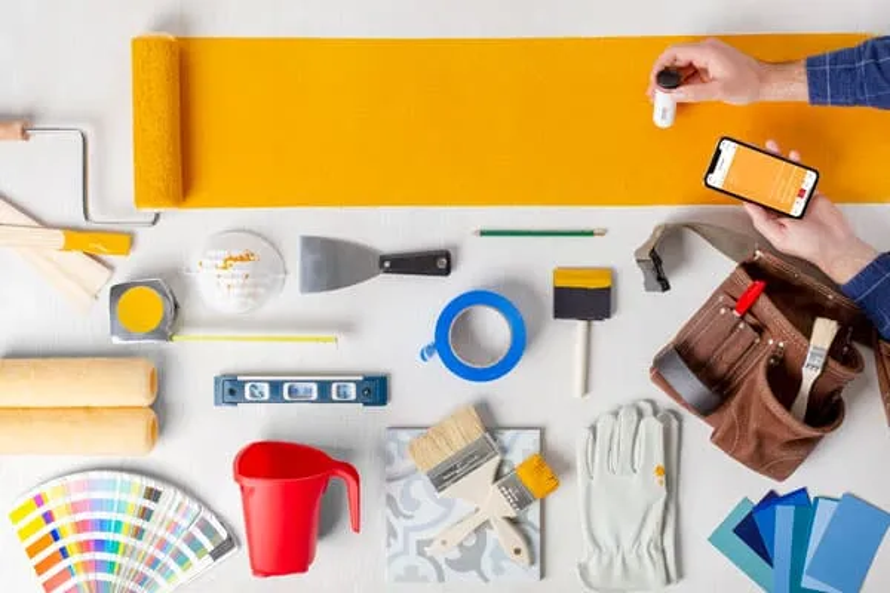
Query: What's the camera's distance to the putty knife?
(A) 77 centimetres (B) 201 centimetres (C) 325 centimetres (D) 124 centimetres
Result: (B)
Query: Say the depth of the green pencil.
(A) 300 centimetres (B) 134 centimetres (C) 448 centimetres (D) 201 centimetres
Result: (D)
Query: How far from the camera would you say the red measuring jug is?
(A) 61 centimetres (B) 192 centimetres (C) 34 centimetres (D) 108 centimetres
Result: (B)
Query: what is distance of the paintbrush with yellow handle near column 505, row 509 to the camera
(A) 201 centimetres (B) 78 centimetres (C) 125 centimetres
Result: (A)
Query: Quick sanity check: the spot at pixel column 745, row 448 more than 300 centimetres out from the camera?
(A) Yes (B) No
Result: (B)
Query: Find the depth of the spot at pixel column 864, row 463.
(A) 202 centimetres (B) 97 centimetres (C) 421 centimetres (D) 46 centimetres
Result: (A)
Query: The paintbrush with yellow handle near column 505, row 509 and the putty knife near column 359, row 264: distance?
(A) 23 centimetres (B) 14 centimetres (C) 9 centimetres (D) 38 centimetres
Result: (D)
